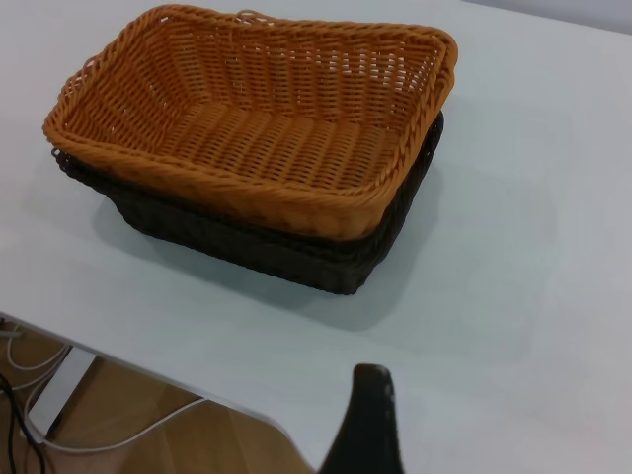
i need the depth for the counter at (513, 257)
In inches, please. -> approx. 21.1 in
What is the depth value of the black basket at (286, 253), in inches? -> approx. 18.2 in
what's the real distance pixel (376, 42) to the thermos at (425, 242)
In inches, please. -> I don't see the thermos anywhere in the frame.
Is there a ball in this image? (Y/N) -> N
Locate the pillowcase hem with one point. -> I can't tell, because I don't see any pillowcase hem.
